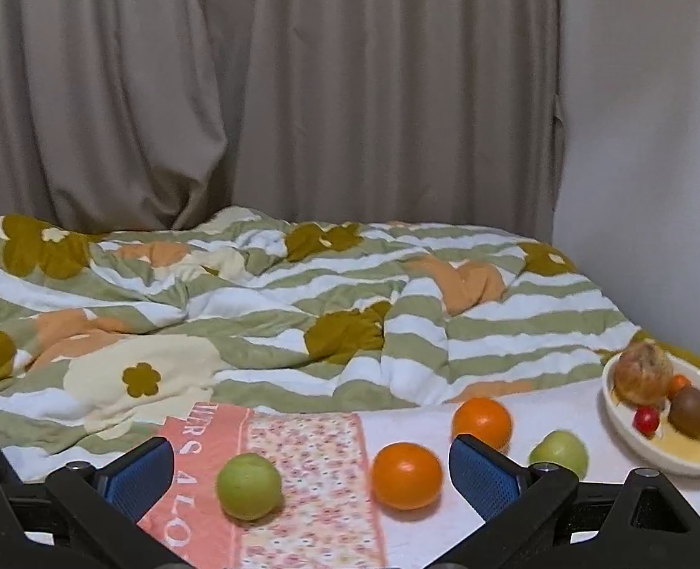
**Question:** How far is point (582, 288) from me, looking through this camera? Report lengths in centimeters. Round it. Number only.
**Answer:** 107

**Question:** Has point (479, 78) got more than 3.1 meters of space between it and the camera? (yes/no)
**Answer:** no

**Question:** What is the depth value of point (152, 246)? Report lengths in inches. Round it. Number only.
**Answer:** 43

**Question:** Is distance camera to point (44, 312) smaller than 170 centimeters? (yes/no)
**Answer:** yes

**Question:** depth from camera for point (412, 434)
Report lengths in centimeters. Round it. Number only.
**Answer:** 42

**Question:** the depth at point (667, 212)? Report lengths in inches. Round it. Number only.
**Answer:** 39

